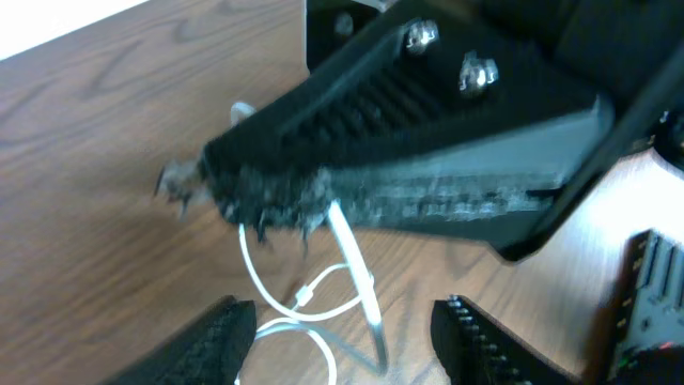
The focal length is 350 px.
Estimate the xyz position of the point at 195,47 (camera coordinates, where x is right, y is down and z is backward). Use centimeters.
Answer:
(-20.5, -20.0, -47.4)

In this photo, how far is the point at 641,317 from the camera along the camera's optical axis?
368 mm

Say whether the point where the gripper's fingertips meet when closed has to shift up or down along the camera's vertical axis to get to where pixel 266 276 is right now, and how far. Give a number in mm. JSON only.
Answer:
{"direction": "down", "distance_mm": 49}

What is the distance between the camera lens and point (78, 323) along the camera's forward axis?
0.293m

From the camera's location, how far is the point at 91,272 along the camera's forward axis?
0.314m

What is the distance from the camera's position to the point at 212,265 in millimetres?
338

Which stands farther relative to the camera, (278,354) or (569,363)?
(569,363)

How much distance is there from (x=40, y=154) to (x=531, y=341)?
55.1 cm

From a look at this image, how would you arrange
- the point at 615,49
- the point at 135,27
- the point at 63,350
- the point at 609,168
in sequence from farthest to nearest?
the point at 135,27
the point at 63,350
the point at 609,168
the point at 615,49

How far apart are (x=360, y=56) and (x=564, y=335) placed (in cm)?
41.2

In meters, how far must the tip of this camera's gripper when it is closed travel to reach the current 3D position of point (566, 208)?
0.070

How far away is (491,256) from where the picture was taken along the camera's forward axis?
401 mm

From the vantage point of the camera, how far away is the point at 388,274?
14.46 inches

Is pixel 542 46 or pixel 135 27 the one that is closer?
pixel 542 46

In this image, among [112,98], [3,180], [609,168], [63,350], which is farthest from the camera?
[112,98]

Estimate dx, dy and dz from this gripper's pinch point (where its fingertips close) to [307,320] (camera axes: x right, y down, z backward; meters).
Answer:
(-0.034, 0.087, -0.235)

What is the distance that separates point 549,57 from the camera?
7.6 cm

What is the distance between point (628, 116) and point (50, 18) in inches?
22.79

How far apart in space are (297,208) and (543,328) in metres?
0.401

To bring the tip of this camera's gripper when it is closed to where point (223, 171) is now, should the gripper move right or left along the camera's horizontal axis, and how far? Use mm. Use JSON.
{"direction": "left", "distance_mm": 24}

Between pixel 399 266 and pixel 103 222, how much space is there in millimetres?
302

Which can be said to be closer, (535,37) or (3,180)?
(535,37)

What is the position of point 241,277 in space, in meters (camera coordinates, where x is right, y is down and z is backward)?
(-0.101, 0.082, -0.337)

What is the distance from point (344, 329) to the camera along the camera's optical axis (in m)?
0.332

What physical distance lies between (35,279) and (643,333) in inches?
23.29

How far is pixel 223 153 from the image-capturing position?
7.4 cm

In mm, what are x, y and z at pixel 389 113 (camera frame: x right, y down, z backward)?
(11, -19, -85)
